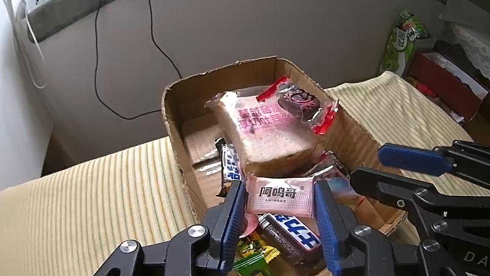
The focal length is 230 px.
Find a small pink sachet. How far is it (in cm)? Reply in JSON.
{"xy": [270, 195], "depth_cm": 11.9}
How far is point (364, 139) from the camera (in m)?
0.23
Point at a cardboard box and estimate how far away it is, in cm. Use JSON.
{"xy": [190, 123], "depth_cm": 29.4}
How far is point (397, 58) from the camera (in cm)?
80.1
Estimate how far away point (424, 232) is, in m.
0.08
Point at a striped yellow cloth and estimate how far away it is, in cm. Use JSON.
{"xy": [146, 207], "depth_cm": 21.0}
